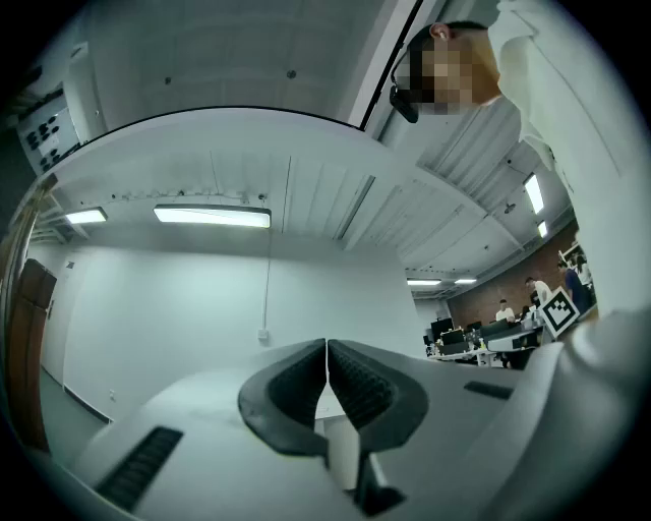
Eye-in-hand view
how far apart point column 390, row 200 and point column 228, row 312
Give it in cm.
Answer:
211.5 cm
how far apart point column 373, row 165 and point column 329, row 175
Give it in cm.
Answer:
46.5 cm
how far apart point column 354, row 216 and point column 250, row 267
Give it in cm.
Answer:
135.7 cm
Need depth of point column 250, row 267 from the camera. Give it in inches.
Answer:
63.4 in
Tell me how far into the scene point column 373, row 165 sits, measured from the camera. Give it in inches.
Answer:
41.2 in
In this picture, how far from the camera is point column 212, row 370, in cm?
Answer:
99.6 cm
